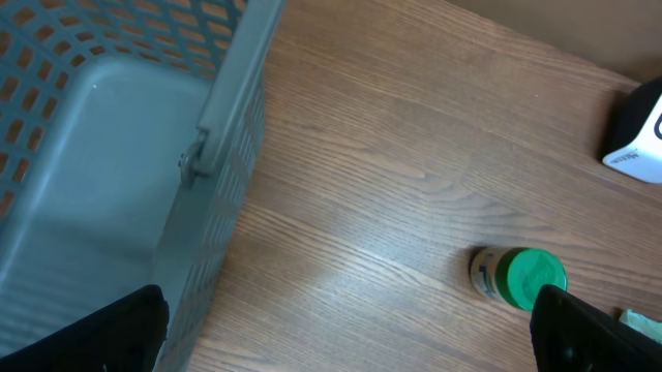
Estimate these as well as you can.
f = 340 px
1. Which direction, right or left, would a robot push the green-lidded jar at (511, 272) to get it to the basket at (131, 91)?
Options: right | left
left
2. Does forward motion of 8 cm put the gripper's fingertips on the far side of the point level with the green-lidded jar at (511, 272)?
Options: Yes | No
No
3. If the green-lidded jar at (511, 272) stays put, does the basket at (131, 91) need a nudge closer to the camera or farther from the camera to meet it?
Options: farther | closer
closer
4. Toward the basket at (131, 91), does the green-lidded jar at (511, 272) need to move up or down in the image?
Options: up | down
up
